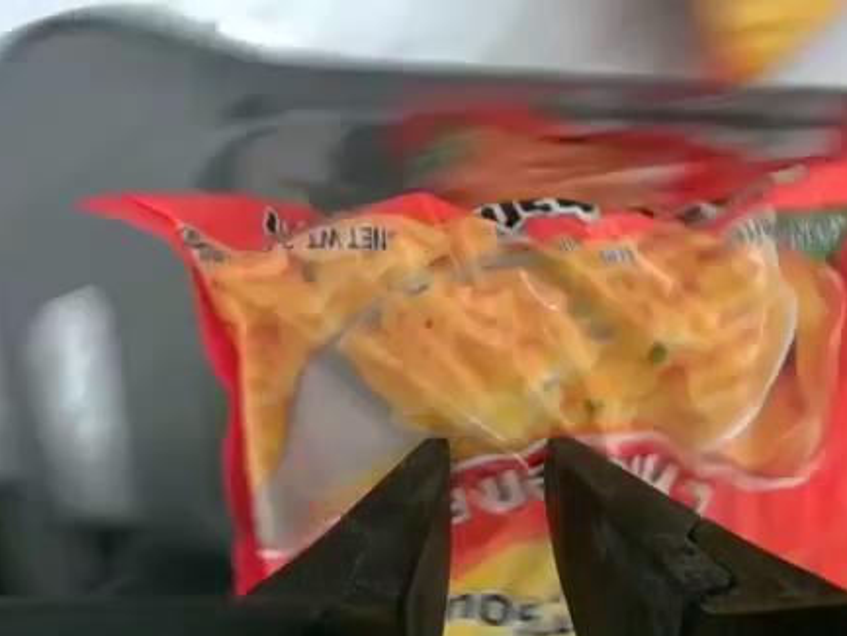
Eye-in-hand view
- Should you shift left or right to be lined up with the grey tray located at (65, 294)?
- Left.
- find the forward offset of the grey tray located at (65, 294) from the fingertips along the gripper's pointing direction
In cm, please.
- 6.7 cm.
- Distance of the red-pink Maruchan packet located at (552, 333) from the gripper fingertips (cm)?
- 2.6 cm.
